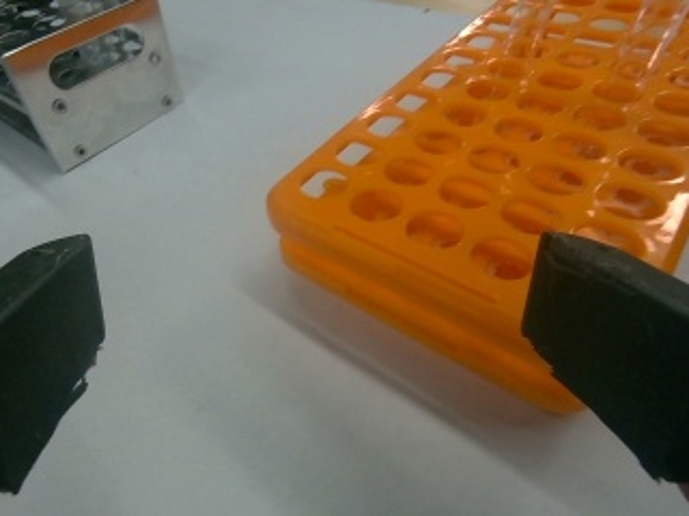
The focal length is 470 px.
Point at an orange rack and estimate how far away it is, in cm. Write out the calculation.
Position in the image: (489, 155)
Edge pixels: (408, 76), (685, 236)
Span in the image = sqrt((685 - 408)^2 + (236 - 76)^2) = 320 px
True span ≈ 12.6 cm
Distance = focal length * true span / span in the image = 470 * 12.6 / 320 = 18.5 cm
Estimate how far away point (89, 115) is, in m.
0.284
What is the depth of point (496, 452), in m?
0.149
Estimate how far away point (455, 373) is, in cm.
17.0
